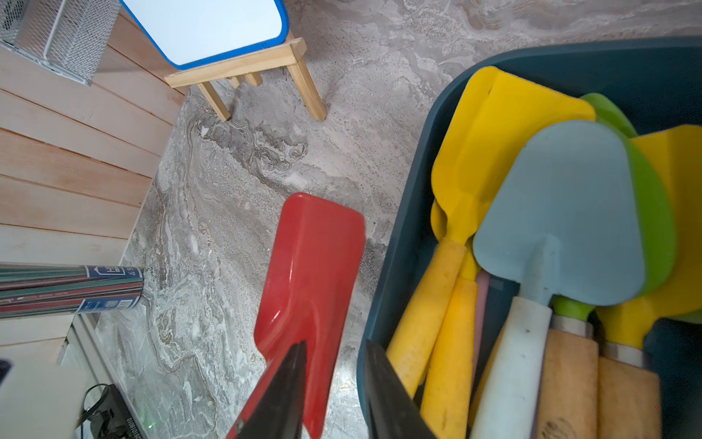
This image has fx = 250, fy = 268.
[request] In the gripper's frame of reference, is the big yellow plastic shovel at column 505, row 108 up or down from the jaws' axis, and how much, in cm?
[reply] It's 7.6 cm up in the gripper's frame.
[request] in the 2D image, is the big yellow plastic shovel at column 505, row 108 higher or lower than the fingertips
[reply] In the 2D image, the big yellow plastic shovel at column 505, row 108 appears higher than the fingertips.
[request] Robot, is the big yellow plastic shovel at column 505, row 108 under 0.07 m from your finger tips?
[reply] No
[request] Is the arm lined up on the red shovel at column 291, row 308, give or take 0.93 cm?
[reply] No
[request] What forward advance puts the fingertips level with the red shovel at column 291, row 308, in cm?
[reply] Still 2.2 cm.
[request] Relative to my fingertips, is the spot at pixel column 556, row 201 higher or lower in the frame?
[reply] In the frame, the spot at pixel column 556, row 201 appears higher than the fingertips.
